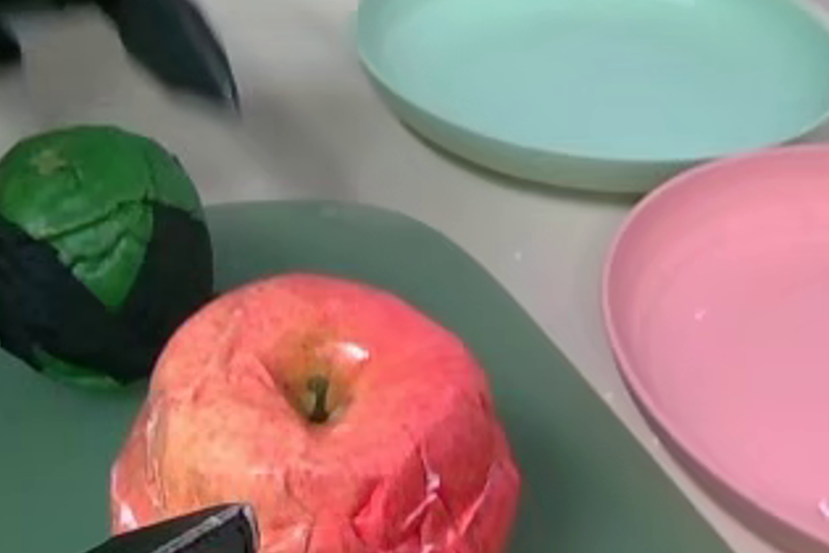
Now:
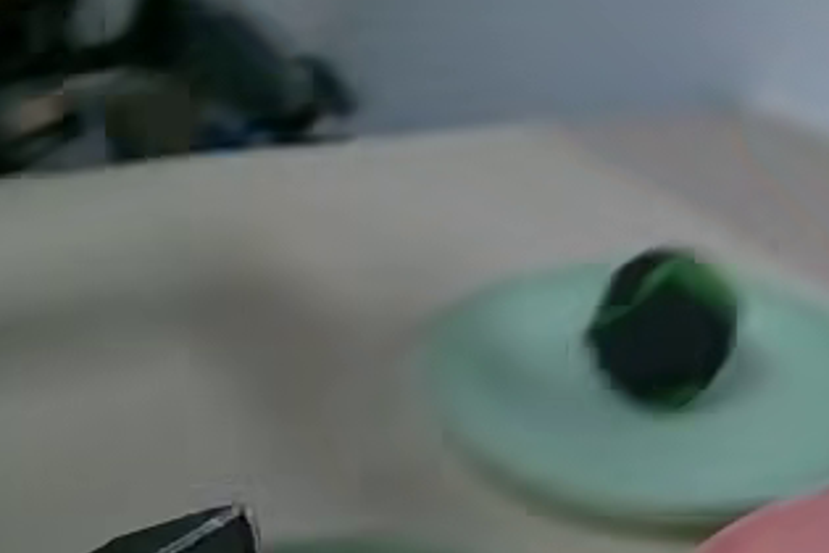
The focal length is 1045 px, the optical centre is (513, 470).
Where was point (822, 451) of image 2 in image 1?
[760, 122]
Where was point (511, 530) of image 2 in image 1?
[452, 189]
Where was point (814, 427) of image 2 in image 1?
[754, 100]
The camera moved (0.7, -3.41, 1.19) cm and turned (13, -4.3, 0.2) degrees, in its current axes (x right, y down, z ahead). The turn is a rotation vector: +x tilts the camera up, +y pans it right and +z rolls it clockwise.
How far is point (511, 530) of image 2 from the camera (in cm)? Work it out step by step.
Same point in image 1: (452, 189)
Lens distortion: small
Corrected for the turn = (452, 189) rotated by (-13, 4.3, -0.2) degrees = (531, 433)
Parallax in y = 433 - 530 = -97 px
Pixels from centre = 433 - 470 = -37 px
Depth = (focal length * move down - pixels from centre * move ahead) / parallax = (1045 * (-3.41) - (-37) * 1.19) / (-97) = (-3563.45 - (-44.03)) / (-97) = -3519.42 / (-97) = 36.3 cm
